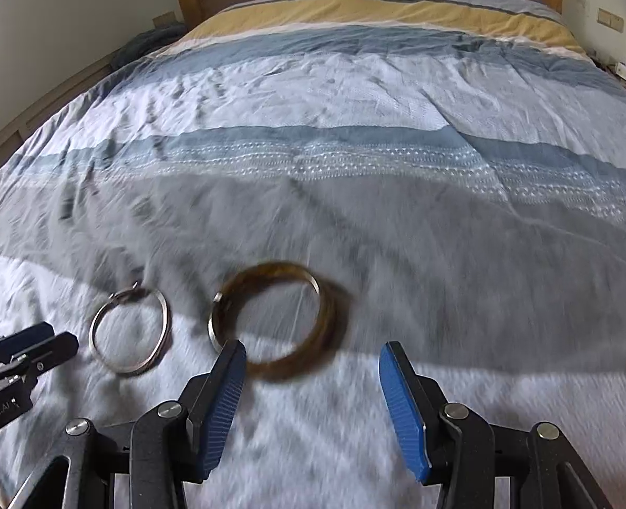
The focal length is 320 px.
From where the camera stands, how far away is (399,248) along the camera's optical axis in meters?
0.202

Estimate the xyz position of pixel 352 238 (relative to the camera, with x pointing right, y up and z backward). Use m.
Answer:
(0.026, 0.011, -0.214)

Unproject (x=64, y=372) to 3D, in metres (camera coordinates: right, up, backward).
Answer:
(-0.183, -0.085, -0.175)

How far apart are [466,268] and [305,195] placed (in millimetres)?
134

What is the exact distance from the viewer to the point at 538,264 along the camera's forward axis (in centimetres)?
17.3

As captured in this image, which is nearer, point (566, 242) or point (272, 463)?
point (272, 463)

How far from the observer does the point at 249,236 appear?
0.232 m

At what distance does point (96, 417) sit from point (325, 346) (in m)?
0.154

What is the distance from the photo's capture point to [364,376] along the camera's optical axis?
0.151 m

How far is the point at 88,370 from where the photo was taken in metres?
0.176

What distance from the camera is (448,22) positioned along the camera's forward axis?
0.738m

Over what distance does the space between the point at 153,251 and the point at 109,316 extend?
2.48 inches

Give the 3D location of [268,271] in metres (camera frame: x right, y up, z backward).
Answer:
(-0.028, -0.011, -0.201)

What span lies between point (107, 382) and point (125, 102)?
2.285ft

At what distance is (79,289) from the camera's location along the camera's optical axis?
0.732 feet

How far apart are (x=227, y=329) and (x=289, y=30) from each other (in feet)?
3.112

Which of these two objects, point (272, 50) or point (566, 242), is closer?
point (566, 242)

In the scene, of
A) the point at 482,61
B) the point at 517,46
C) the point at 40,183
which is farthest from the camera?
the point at 517,46

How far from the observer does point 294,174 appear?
27.9 cm

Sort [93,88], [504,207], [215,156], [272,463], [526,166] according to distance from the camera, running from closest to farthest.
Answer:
1. [272,463]
2. [504,207]
3. [526,166]
4. [215,156]
5. [93,88]

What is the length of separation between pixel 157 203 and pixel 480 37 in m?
0.894

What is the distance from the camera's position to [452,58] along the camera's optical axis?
484mm

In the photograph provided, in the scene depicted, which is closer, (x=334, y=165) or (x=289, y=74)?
(x=334, y=165)
